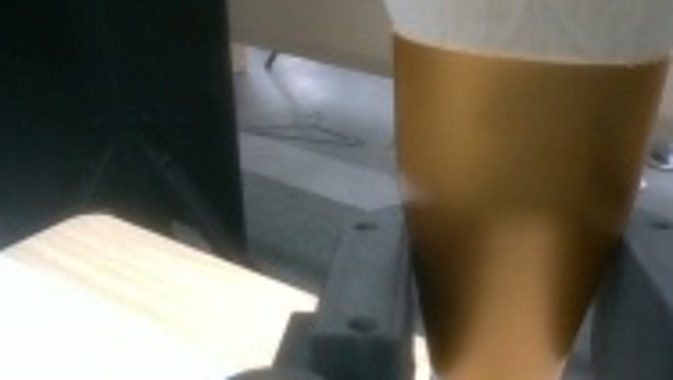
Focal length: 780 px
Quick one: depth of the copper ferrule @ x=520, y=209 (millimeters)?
81

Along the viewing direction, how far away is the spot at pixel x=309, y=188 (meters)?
1.990

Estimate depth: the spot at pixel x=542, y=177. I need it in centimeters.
7.9

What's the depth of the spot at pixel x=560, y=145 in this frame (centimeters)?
7.7

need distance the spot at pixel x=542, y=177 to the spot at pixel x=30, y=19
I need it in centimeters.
133.8

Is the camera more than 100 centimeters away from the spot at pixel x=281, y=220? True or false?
True.

